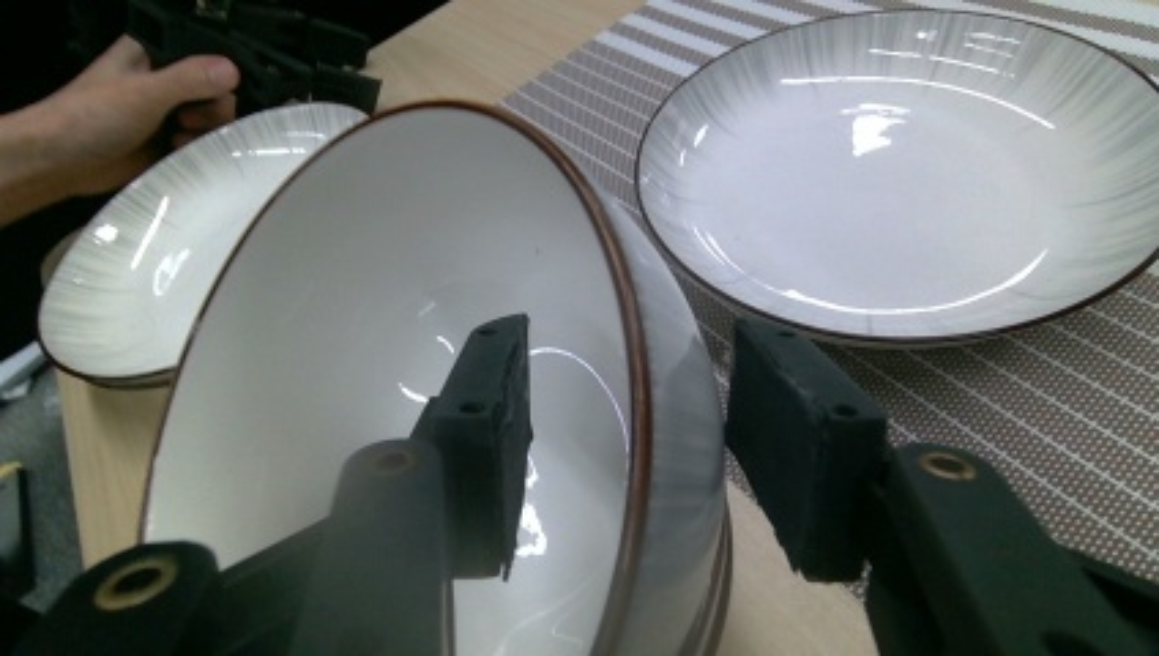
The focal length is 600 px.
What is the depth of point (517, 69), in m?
0.376
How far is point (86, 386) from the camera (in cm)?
29.6
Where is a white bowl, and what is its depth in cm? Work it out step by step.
Pixel: (127, 291)
Opposite edges: (73, 373), (270, 110)
Size in the image = √((270 - 73)² + (373 - 110)²) = 329 px
Real size ≈ 17.1 cm
Depth = focal length · real size / size in the image = 600 · 17.1 / 329 = 31.2 cm
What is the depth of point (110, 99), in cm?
31.7
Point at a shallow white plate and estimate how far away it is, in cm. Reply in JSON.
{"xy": [900, 162], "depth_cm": 24.7}
